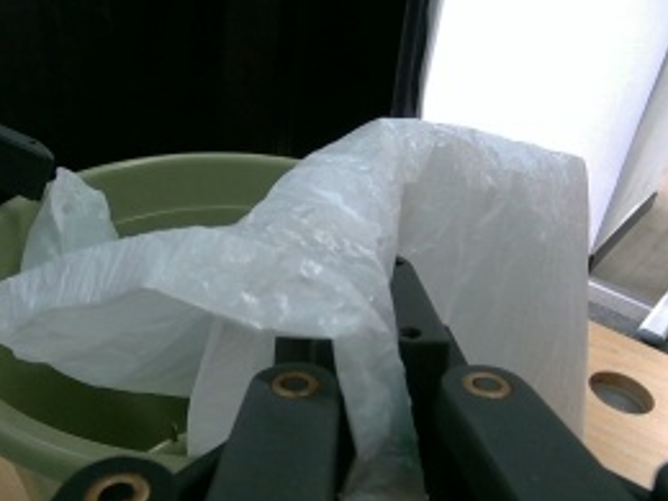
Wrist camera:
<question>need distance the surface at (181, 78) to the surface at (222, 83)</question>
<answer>139 mm</answer>
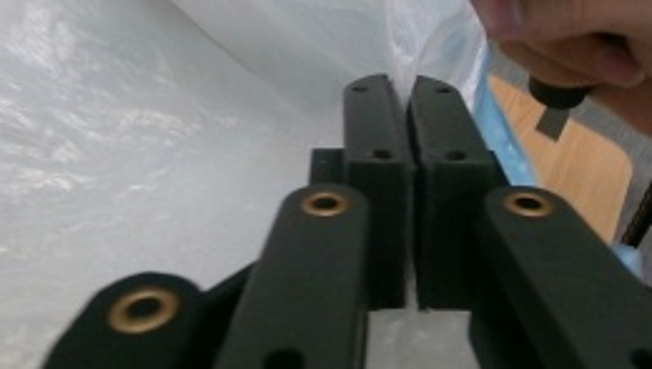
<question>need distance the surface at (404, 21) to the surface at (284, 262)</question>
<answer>84 mm</answer>
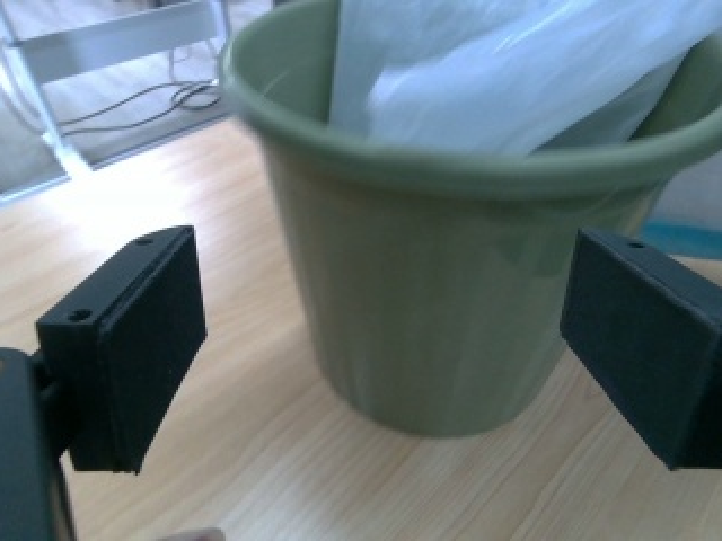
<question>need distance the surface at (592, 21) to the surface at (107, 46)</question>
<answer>1981 mm</answer>
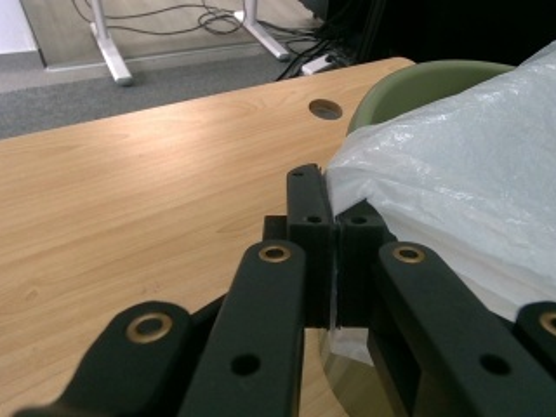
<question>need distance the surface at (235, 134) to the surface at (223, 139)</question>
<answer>18 mm</answer>
